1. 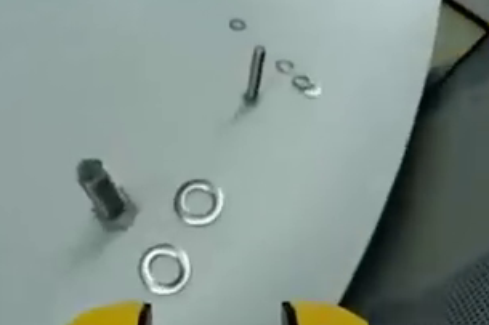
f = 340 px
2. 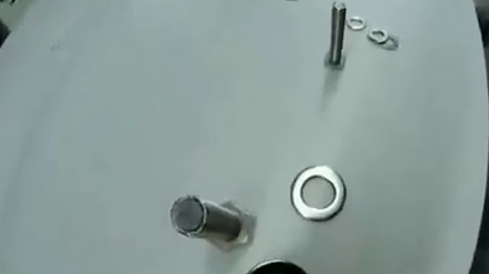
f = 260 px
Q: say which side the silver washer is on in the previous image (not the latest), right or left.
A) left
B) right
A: A
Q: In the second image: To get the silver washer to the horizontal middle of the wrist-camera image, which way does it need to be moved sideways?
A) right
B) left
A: B
